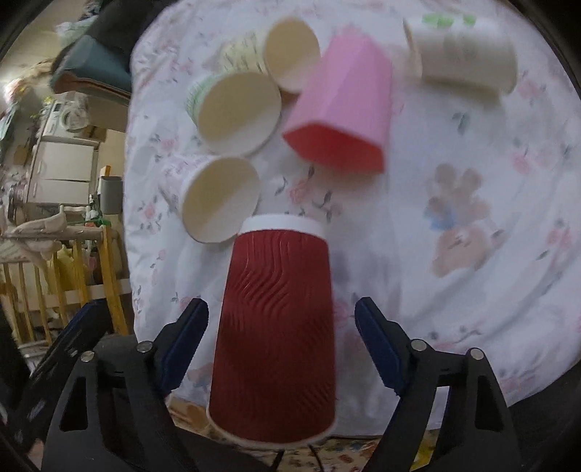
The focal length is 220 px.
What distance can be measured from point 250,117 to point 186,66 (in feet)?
0.709

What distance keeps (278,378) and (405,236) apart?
0.385 feet

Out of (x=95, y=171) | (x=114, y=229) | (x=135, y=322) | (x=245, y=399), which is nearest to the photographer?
(x=245, y=399)

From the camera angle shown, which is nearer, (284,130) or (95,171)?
(284,130)

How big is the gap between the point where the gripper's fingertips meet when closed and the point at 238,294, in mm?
28

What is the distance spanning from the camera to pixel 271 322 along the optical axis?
0.106 m

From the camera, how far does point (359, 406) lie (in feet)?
0.428

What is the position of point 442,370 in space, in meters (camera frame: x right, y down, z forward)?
(0.060, 0.048, 0.056)

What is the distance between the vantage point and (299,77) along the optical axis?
0.150 m

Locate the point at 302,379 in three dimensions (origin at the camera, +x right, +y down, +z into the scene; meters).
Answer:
(0.011, 0.069, 0.096)

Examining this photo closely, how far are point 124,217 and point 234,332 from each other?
0.893ft

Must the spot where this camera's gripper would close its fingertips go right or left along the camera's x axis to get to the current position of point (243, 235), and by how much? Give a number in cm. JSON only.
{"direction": "left", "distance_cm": 2.4}

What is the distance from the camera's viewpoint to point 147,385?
0.172 ft

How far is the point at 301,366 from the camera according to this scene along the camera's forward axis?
9.9cm

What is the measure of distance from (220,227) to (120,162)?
5.752ft

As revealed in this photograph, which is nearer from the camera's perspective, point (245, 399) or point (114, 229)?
point (245, 399)

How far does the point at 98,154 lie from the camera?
1693 millimetres

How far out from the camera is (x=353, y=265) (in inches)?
5.99

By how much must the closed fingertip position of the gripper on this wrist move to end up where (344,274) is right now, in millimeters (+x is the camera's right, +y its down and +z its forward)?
(44, -13, 26)

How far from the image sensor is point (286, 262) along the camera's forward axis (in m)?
0.117

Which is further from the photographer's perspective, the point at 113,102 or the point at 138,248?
the point at 113,102

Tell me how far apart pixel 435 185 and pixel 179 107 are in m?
0.301

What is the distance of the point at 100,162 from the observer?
1.637 m

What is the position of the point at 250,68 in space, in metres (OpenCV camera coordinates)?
(-0.023, -0.131, 0.131)

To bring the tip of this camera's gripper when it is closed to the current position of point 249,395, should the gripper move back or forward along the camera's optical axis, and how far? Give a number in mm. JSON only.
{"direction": "back", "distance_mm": 37}

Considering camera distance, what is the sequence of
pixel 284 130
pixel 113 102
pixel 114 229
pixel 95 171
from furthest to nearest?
pixel 95 171, pixel 114 229, pixel 113 102, pixel 284 130

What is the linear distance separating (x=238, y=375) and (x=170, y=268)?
168 mm
